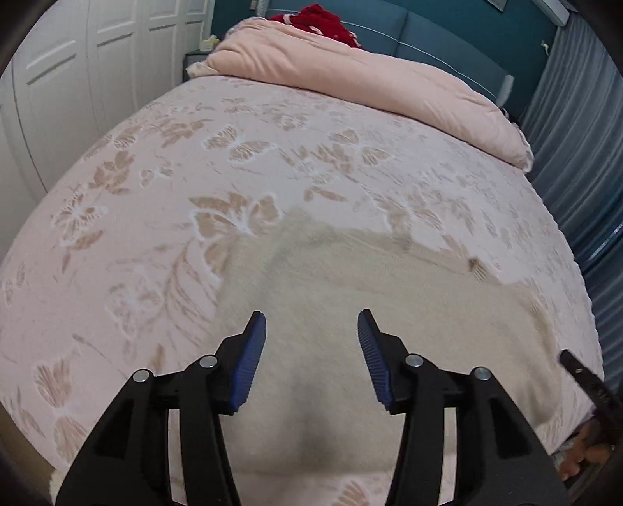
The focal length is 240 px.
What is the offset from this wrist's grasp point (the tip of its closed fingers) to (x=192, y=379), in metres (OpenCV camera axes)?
(-0.039, 0.007, -0.067)

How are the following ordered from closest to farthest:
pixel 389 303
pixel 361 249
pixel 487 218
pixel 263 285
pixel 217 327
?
1. pixel 217 327
2. pixel 263 285
3. pixel 389 303
4. pixel 361 249
5. pixel 487 218

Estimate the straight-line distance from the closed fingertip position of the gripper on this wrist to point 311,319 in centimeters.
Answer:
9.6

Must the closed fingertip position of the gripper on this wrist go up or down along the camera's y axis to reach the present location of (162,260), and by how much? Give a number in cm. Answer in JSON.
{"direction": "up", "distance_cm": 2.6}

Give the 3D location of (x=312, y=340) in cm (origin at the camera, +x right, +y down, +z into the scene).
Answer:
(0.1, 8.0, 21.0)

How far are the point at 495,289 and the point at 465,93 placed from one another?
3.992 feet

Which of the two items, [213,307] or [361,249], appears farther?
[361,249]

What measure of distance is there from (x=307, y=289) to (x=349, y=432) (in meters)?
0.146

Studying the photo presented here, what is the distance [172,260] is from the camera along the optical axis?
229 millimetres

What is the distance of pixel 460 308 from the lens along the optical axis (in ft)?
0.888

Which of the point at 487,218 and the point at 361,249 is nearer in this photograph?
the point at 361,249

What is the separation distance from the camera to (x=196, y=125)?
399 millimetres

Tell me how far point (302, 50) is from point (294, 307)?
845 mm

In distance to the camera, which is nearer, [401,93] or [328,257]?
[328,257]

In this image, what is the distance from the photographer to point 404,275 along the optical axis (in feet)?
0.932

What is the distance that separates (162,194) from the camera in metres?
0.277

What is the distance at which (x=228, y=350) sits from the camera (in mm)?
85

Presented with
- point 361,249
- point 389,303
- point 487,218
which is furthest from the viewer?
point 487,218

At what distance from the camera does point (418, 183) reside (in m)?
0.453

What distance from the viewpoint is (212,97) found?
500mm

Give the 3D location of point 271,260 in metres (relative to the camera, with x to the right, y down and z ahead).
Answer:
(-0.041, 0.008, 0.248)

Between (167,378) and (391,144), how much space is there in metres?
0.622

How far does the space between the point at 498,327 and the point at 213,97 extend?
31.05 inches

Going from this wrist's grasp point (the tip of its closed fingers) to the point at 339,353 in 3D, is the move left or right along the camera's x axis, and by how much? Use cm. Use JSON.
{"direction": "right", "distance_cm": 2.7}

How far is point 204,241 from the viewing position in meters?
0.254

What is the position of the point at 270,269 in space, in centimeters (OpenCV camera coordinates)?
(-4.1, 1.6, 24.2)

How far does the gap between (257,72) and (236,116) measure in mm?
346
